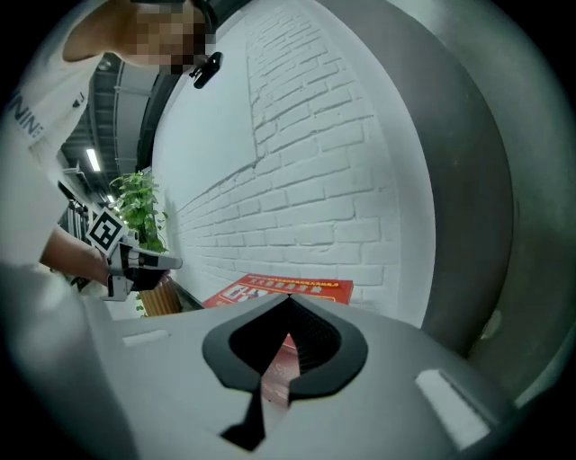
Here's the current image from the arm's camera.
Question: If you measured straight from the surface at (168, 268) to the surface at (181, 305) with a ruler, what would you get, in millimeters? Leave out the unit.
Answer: 1774

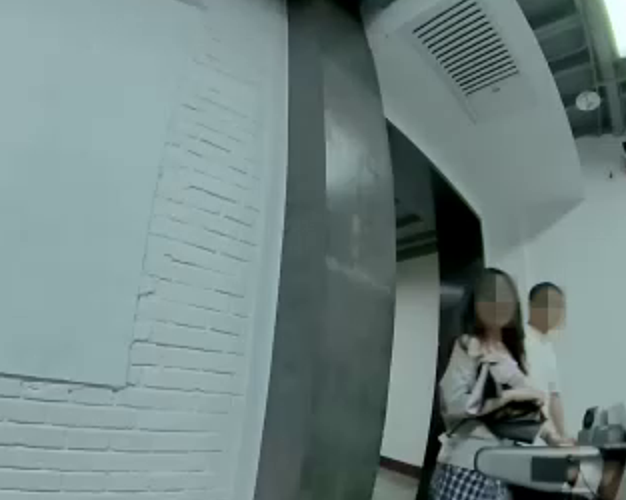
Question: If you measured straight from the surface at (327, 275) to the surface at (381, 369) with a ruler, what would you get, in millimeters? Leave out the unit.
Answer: 377

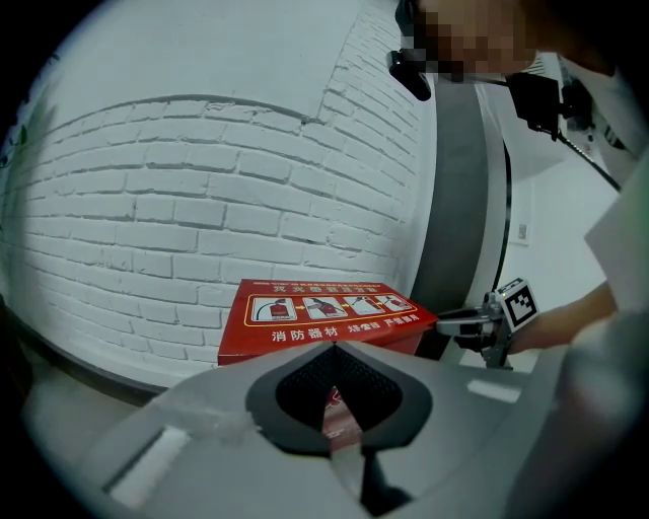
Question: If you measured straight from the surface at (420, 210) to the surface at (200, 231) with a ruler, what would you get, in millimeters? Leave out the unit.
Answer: 644

